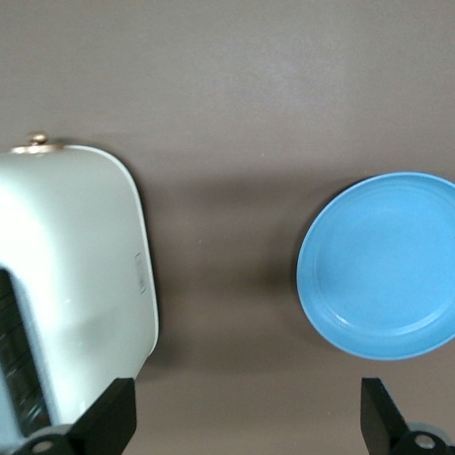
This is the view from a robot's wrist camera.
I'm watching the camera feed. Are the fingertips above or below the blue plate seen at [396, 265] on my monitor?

Below

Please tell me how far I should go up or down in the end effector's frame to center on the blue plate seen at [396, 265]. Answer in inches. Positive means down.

-0.6

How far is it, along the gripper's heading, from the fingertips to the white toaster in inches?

2.9

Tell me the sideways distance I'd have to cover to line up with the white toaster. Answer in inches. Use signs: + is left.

+5.0

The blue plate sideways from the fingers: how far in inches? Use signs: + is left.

-5.4

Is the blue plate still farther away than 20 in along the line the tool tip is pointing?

No

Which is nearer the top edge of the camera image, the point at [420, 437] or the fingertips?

The fingertips

